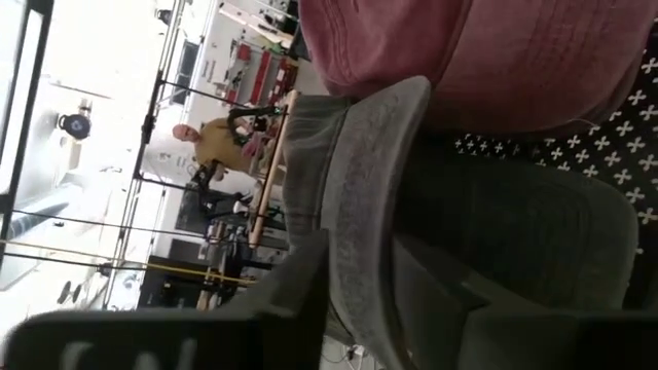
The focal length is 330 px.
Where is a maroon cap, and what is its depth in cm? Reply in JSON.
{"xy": [528, 62], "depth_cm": 16.1}
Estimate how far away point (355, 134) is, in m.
0.127
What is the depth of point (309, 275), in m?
0.072
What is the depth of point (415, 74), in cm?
20.1
